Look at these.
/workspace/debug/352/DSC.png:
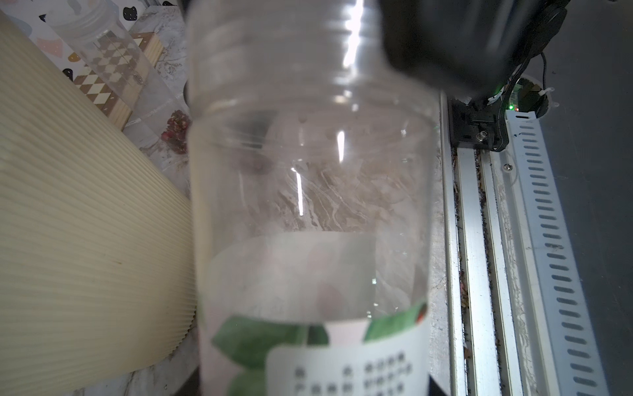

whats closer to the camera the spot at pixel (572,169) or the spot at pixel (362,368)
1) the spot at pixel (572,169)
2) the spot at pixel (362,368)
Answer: 2
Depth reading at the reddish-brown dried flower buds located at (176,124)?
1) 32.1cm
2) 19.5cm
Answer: 1
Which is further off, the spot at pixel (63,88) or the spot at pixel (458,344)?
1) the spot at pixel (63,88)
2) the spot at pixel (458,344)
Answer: 2
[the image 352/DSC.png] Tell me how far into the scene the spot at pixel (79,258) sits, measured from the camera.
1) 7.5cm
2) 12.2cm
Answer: 2
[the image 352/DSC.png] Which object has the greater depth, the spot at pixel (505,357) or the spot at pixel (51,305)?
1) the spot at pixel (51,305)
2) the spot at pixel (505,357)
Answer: 2
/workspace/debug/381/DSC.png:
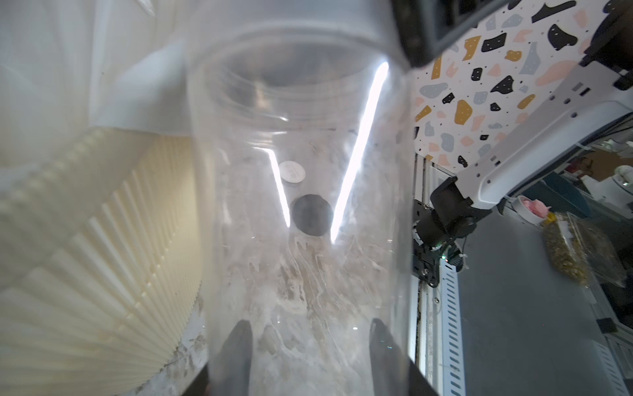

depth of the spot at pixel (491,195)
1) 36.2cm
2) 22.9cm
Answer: 1
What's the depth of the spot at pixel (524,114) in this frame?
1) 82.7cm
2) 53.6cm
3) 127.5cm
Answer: 2
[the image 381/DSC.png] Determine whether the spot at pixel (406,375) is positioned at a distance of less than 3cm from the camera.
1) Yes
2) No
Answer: 2
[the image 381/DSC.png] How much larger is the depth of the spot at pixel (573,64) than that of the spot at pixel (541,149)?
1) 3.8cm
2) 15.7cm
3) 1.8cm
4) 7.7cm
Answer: 2
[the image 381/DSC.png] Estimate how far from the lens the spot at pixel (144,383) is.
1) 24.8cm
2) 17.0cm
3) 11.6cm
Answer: 1
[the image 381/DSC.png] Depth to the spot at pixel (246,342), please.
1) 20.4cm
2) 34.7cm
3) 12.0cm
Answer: 1
